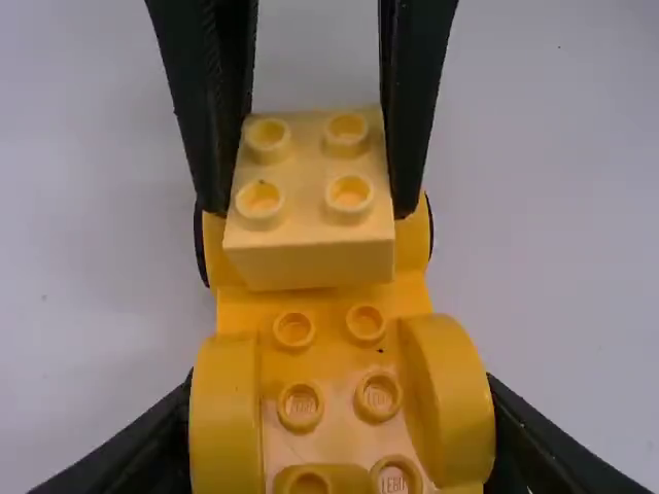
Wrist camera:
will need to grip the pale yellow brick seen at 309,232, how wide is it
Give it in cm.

3.1 cm

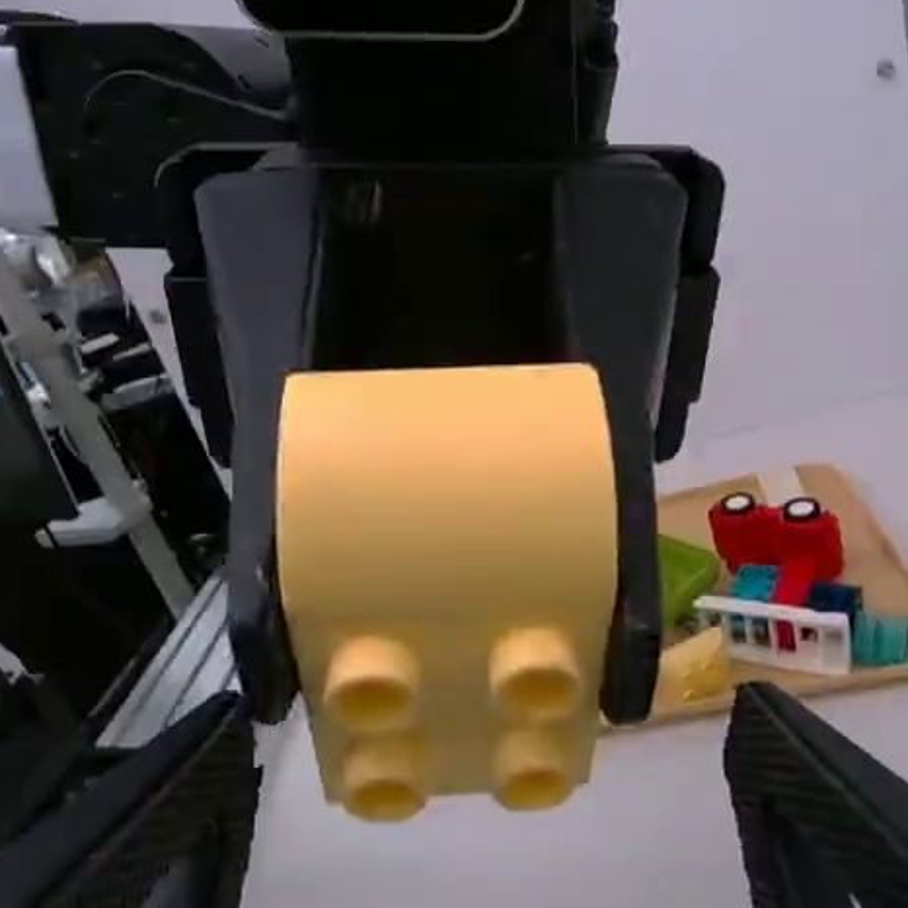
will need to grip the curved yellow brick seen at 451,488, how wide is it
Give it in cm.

3.2 cm

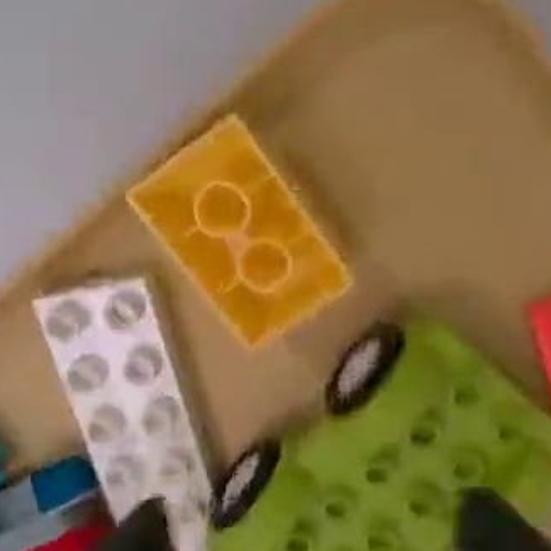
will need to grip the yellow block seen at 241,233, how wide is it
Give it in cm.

3.4 cm

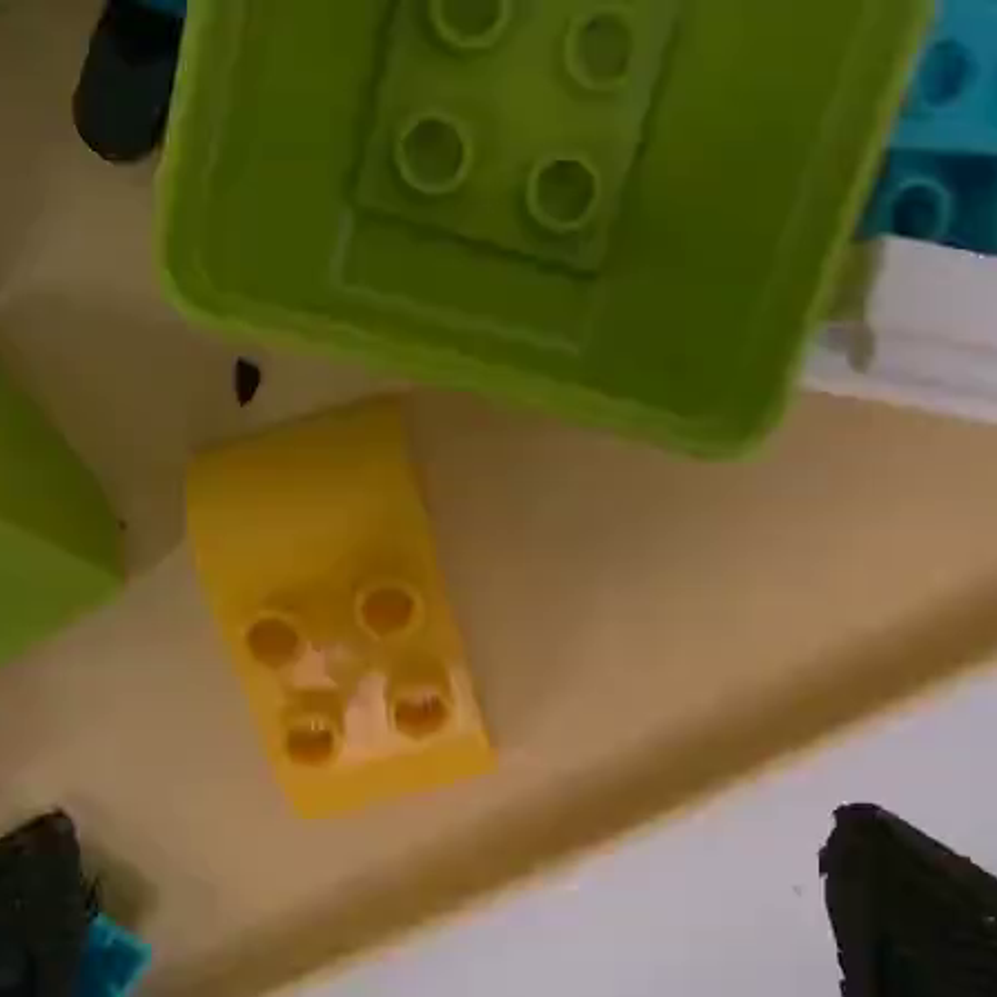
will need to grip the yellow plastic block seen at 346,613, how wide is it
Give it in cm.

3.1 cm

